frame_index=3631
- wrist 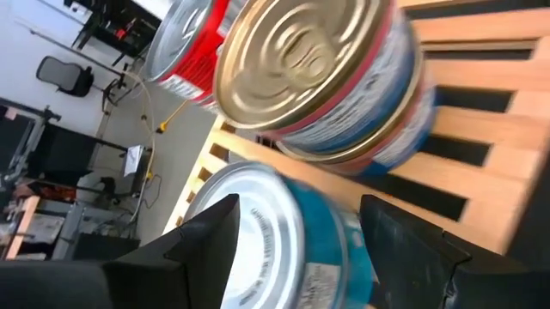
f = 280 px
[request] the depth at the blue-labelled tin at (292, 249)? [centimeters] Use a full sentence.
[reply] The camera depth at the blue-labelled tin at (292, 249) is 10 cm.
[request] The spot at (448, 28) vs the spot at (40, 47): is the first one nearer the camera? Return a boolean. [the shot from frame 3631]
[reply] True
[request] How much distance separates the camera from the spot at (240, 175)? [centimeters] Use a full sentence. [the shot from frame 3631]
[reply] The depth of the spot at (240, 175) is 13 cm.
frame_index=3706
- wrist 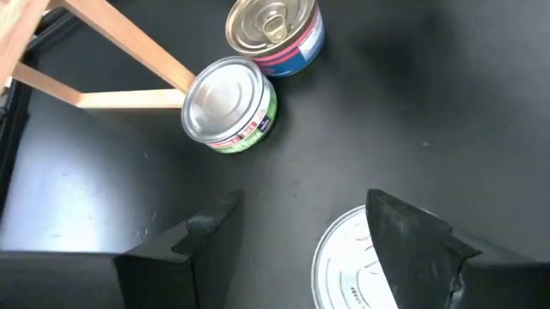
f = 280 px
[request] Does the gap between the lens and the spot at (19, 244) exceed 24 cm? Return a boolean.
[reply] True
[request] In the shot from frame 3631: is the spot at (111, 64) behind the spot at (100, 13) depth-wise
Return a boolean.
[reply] True
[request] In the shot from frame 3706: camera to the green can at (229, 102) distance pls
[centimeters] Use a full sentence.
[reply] The camera depth at the green can at (229, 102) is 24 cm.
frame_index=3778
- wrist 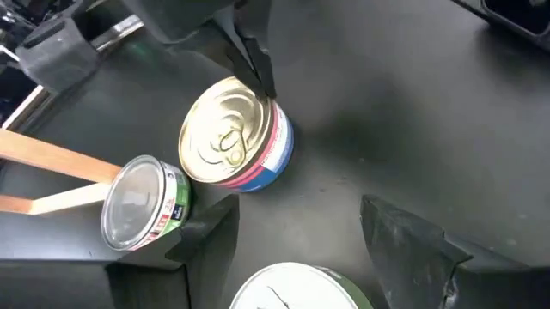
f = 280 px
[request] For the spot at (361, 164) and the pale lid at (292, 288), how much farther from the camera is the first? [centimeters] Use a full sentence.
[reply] Depth-wise, the spot at (361, 164) exceeds the pale lid at (292, 288) by 4 cm.
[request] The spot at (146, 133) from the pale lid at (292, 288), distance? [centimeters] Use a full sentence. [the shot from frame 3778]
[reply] From the spot at (146, 133) to the pale lid at (292, 288) it is 27 cm.
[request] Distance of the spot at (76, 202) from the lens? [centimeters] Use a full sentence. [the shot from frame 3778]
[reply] Seen from the camera, the spot at (76, 202) lies at a depth of 36 cm.
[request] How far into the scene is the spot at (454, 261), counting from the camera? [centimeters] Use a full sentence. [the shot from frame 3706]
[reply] Relative to the camera, the spot at (454, 261) sits at a depth of 6 cm.
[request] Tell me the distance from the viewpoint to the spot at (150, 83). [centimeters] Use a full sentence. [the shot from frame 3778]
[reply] The camera depth at the spot at (150, 83) is 37 cm.
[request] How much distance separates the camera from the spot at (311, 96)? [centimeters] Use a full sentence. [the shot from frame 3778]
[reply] The camera sees the spot at (311, 96) at a depth of 23 cm.
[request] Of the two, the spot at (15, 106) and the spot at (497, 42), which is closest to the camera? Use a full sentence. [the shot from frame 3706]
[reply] From the camera's viewpoint, the closer of the spot at (15, 106) and the spot at (497, 42) is the spot at (497, 42).
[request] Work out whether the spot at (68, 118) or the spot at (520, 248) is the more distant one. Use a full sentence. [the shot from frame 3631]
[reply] Of the spot at (68, 118) and the spot at (520, 248), the more distant from the viewpoint is the spot at (68, 118).
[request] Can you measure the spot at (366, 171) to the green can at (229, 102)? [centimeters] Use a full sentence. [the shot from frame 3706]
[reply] Taking depth into account, the spot at (366, 171) and the green can at (229, 102) are 13 cm apart.
